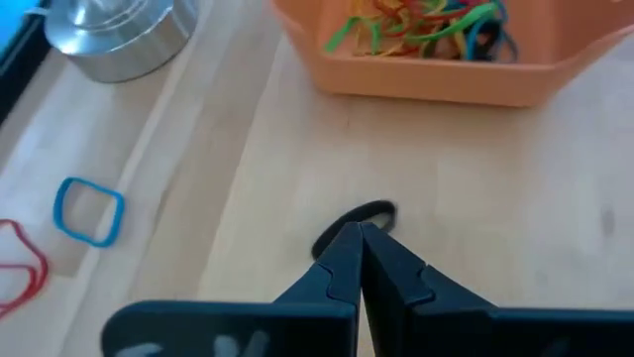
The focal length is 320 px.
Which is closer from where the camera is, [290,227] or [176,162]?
[290,227]

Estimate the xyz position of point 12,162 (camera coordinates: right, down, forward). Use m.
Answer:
(-0.260, -0.017, 0.269)

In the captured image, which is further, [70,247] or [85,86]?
[85,86]

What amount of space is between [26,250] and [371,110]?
0.902ft

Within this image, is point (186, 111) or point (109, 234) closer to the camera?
point (109, 234)

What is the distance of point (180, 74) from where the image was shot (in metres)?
0.281

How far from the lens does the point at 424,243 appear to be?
195 millimetres

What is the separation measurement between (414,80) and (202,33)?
20.7 cm

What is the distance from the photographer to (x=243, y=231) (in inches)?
8.49

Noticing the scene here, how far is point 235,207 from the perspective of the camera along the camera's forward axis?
223 millimetres

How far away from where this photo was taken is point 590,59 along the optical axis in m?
0.165

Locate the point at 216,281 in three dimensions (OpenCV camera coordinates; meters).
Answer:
(-0.066, 0.064, 0.205)

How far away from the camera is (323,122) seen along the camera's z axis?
0.240 m

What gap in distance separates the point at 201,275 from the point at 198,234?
0.028 meters

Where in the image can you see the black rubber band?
(374, 207)

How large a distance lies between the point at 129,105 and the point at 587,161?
1.138 feet

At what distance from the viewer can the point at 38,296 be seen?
0.219 metres

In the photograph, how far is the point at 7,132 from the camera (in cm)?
28.4
